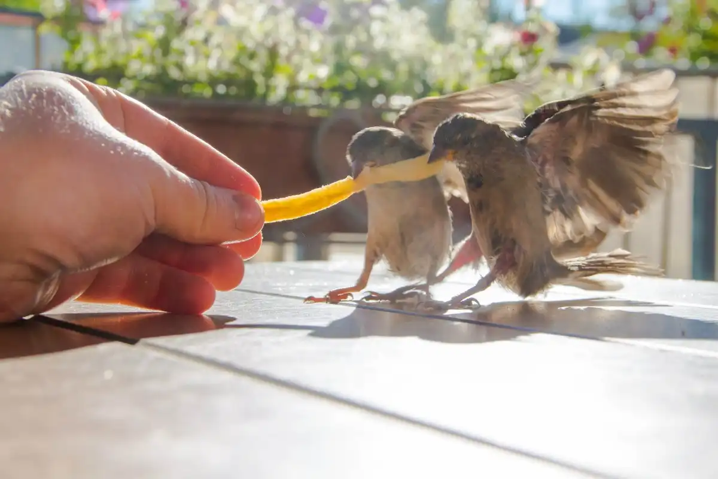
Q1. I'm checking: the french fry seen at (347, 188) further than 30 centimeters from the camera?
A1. yes

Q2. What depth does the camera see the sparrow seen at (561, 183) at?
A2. 47.5 centimeters

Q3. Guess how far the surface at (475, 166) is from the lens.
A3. 45.9 centimeters

